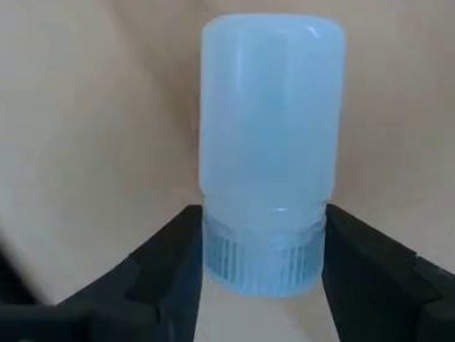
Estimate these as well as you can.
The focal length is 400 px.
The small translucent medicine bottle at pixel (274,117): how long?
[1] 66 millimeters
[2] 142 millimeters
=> [1] 66 millimeters
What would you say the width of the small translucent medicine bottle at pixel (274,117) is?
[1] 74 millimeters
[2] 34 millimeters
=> [2] 34 millimeters
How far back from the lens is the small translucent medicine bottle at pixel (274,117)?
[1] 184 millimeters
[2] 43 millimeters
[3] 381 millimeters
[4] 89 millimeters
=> [4] 89 millimeters
